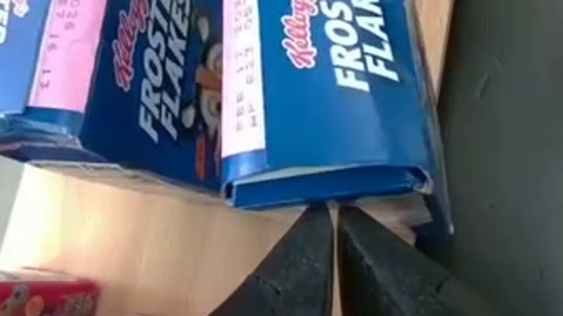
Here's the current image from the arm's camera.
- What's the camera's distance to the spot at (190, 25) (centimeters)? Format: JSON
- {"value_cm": 16.2}
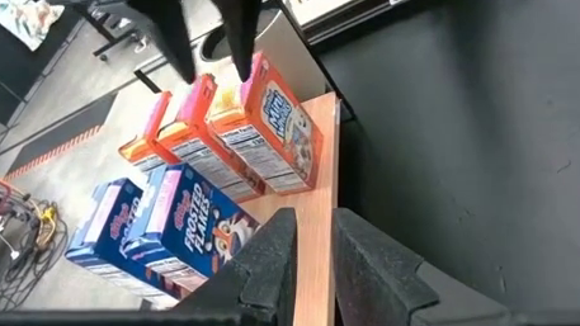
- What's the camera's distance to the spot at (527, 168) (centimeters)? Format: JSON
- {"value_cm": 34.7}
